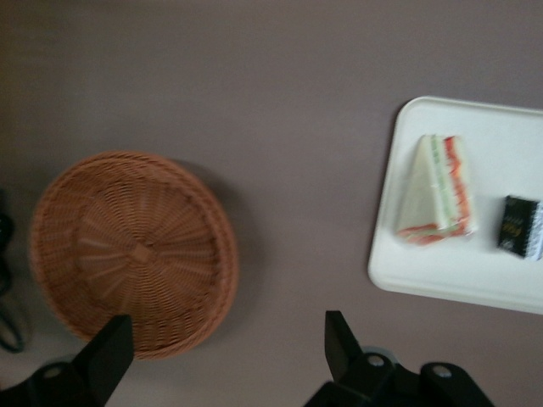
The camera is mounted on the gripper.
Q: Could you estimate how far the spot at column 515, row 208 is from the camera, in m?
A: about 0.425 m
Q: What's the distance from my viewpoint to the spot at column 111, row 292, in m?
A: about 0.501 m
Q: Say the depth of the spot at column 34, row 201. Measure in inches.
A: about 19.8 in
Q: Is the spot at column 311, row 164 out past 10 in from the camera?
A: yes
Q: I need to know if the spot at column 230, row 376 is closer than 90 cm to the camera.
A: yes
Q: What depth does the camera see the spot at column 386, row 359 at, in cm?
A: about 10.5 cm
